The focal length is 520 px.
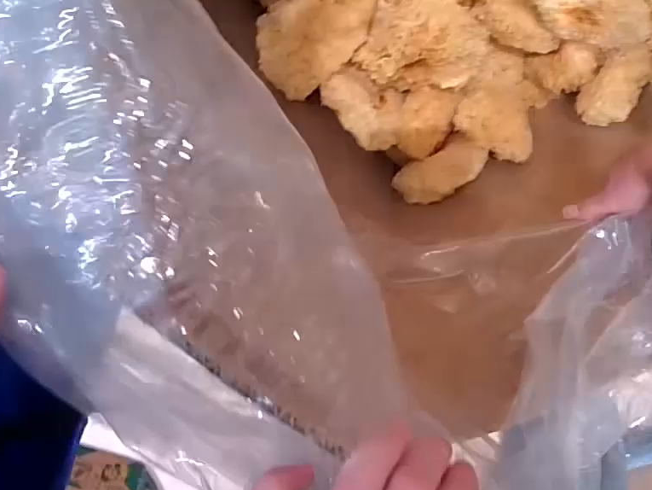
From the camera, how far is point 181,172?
142 mm

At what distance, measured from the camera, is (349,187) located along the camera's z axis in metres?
0.710

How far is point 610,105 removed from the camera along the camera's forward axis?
52.8 cm

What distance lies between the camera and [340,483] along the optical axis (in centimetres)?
17.5

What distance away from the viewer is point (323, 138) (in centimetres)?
71.3

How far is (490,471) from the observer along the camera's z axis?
32.9 cm

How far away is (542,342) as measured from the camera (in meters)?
0.357
